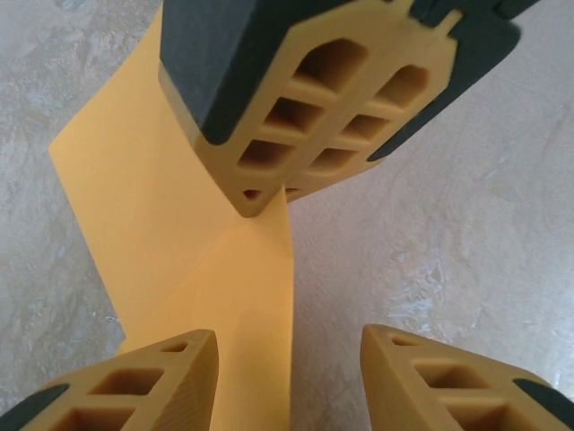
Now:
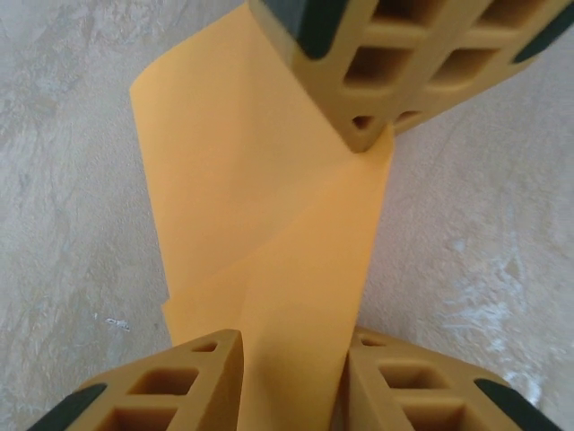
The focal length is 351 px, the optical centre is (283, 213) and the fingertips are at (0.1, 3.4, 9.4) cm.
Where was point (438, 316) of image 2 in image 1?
[385, 308]
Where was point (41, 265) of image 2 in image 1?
[35, 268]
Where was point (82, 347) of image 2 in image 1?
[79, 343]
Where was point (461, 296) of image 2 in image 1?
[401, 294]
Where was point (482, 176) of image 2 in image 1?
[417, 207]
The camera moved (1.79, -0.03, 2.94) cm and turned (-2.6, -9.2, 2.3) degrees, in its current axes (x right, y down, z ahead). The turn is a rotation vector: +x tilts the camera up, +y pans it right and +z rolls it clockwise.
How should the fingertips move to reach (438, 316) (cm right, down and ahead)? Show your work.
In image 1: (385, 308)
Lens distortion: small
With the camera's turn undone = (385, 308) rotated by (2.6, 9.2, -2.3) degrees = (452, 291)
Disparity in y = 291 - 316 = -25 px
Pixels from centre = 291 - 213 = 78 px
Depth = (focal length × move down - pixels from centre × move ahead) / disparity = (351 × (-0.03) - 78 × 2.94) / (-25) = (-10.53 - 229.32) / (-25) = -239.85 / (-25) = 9.6 cm
Right of the camera = (x - centre x) × depth / focal length = (438 - 283) × 9.6 / 351 = 4.2 cm
Down from the camera = (y - centre y) × depth / focal length = (316 - 213) × 9.6 / 351 = 2.8 cm
From the fingertips = (right, down, depth) - fingertips = (4.2, 2.8, 9.6) - (0.1, 3.4, 9.4) = (4.1, -0.6, 0.2) cm
Between the fingers? maybe
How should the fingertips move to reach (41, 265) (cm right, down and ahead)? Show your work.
In image 1: (35, 268)
Lens distortion: small
With the camera's turn undone = (35, 268) rotated by (2.6, 9.2, -2.3) degrees = (114, 255)
Disparity in x = 114 - 41 = 73 px
Pixels from centre = 114 - 283 = -169 px
Depth = (focal length × move right - pixels from centre × move ahead) / disparity = (351 × 1.79 - (-169) × 2.94) / 73 = (628.29 - (-496.86)) / 73 = 1125.15 / 73 = 15.4 cm
Right of the camera ≈ -10.8 cm
Down from the camera ≈ 2.3 cm
From the fingertips = (right, down, depth) - fingertips = (-10.8, 2.3, 15.4) - (0.1, 3.4, 9.4) = (-10.9, -1.1, 6.0) cm
Between the fingers? no
